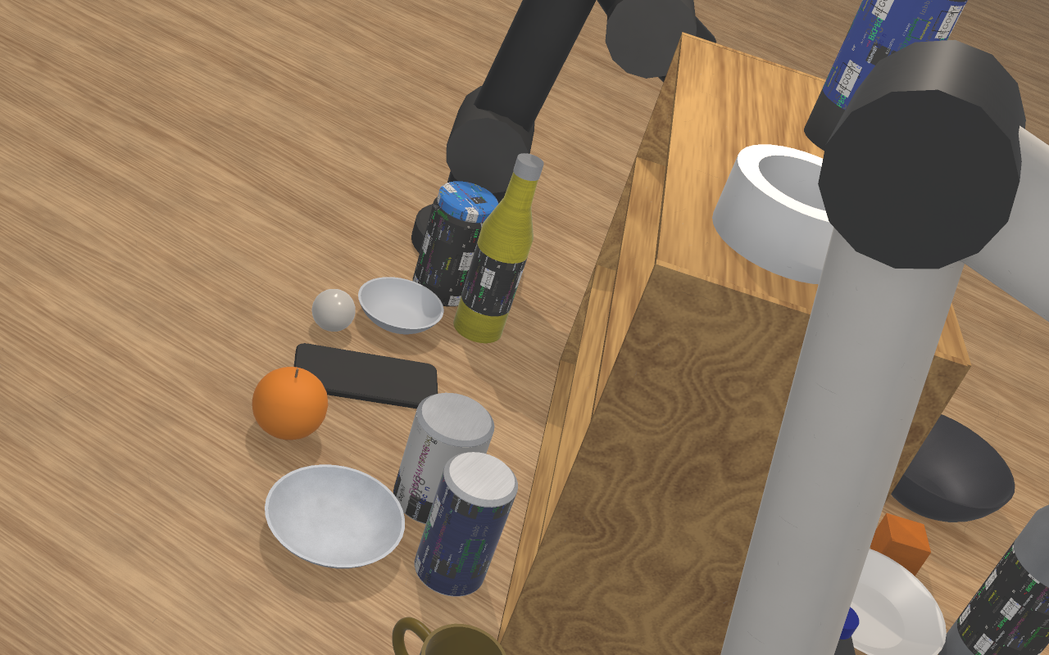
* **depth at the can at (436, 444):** 103.9 cm.
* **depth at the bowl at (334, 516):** 106.7 cm.
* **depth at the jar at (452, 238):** 134.0 cm.
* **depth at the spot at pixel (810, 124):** 100.5 cm.
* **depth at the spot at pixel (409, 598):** 101.7 cm.
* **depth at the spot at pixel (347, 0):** 211.3 cm.
